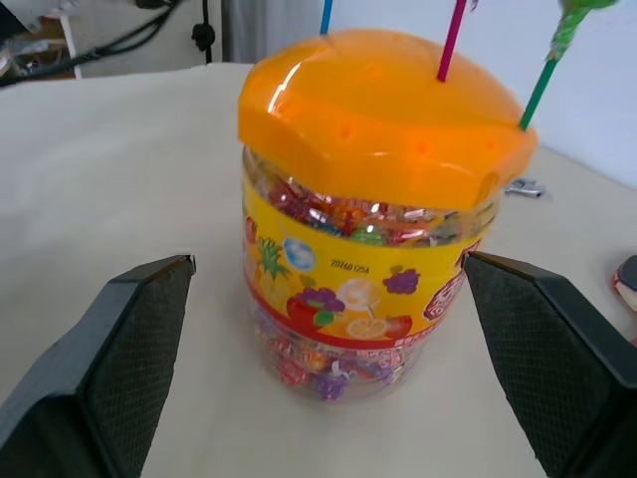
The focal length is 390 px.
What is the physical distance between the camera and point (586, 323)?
0.064 metres

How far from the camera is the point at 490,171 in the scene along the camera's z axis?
0.446 feet

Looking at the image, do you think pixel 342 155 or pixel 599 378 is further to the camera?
pixel 342 155

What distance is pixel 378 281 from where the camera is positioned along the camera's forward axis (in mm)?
169

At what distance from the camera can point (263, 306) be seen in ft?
0.717

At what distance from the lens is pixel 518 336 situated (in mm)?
77

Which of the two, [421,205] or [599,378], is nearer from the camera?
[599,378]

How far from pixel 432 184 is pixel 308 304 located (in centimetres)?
8.7

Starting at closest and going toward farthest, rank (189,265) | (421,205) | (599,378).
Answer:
(599,378)
(189,265)
(421,205)

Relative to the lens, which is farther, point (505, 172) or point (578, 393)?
point (505, 172)

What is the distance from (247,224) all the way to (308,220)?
5.0 cm

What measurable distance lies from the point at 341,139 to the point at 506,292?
7.4 cm

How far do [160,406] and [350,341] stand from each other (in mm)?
135

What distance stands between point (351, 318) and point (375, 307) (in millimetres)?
14

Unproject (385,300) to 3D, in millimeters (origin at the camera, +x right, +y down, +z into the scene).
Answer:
(33, 28, 178)

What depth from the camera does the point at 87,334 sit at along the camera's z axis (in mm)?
62

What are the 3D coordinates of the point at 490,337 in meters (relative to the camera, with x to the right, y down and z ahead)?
(0.041, 0.023, 0.090)

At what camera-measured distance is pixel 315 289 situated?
0.182 m

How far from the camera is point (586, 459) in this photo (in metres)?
0.060

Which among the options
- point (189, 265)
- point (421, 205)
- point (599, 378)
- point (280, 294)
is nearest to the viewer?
point (599, 378)

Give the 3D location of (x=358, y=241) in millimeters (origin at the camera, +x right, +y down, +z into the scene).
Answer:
(18, 1, 156)

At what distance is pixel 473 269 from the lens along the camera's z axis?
0.101 meters

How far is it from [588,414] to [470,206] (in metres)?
0.092
